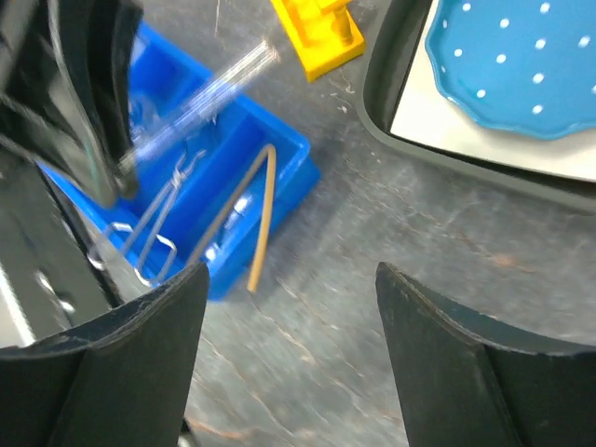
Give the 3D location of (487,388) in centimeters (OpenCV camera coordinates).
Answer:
(3.5, 3.0, 6.5)

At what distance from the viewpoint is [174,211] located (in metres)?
0.383

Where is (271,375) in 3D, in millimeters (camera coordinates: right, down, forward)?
(-26, 160, 384)

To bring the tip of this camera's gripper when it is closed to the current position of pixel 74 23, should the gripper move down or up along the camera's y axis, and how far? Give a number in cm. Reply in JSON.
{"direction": "up", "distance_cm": 12.5}

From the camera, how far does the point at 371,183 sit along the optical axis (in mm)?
394

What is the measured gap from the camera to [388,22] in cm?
36.2

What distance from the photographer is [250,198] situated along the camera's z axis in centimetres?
41.9

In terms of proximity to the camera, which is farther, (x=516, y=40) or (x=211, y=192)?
(x=211, y=192)

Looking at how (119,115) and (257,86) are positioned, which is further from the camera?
(257,86)

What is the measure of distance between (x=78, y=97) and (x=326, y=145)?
26.6cm

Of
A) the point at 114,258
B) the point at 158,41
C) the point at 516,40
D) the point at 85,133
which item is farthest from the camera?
the point at 114,258

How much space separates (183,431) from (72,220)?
31.0 centimetres

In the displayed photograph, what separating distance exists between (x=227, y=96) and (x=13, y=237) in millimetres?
477

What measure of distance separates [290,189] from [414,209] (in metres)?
0.131

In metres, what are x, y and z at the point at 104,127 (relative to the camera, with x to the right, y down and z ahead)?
(-0.115, -0.058, 0.217)

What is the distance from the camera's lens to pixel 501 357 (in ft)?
0.199

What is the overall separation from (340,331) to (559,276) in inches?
8.35

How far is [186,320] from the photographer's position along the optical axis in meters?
0.121

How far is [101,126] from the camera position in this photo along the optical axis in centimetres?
21.2

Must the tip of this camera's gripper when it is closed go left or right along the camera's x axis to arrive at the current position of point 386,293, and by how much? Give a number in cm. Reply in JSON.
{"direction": "right", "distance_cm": 3.6}

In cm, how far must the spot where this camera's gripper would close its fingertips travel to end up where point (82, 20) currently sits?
17.4

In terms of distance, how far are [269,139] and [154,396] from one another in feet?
1.155

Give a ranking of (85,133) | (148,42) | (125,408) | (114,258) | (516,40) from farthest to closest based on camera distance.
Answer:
(114,258), (148,42), (516,40), (85,133), (125,408)

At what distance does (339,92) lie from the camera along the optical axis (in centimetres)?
42.1

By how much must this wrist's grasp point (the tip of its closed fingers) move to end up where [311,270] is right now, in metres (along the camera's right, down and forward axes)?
(0.018, 0.029, 0.244)

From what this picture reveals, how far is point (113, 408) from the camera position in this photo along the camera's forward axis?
0.073 metres
